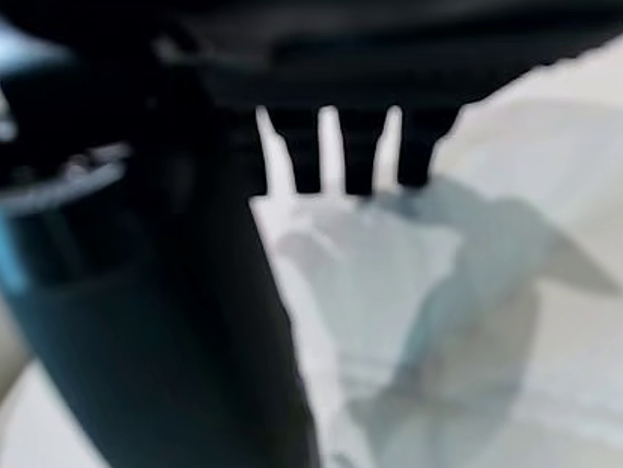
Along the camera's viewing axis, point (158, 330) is 6.4 cm out.
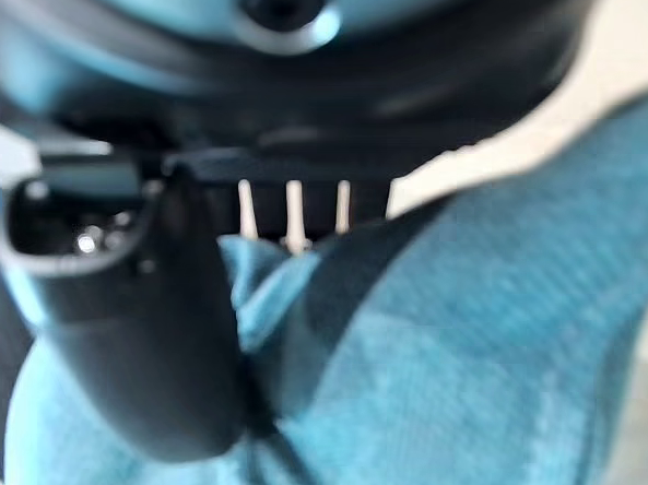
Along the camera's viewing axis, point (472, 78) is 5.1 cm out.
